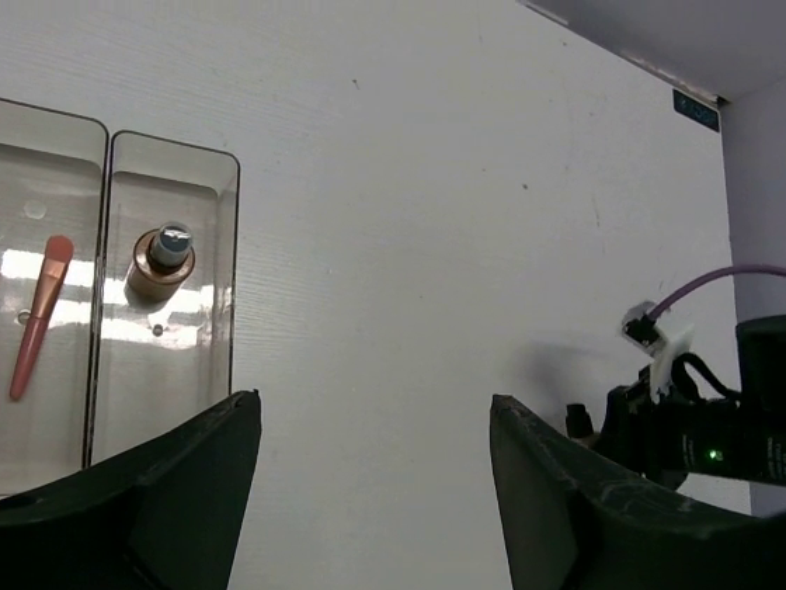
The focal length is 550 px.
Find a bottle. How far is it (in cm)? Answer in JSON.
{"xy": [160, 267], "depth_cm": 33.0}
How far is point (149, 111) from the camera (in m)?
0.398
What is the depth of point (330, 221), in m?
0.460
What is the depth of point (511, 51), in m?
0.595
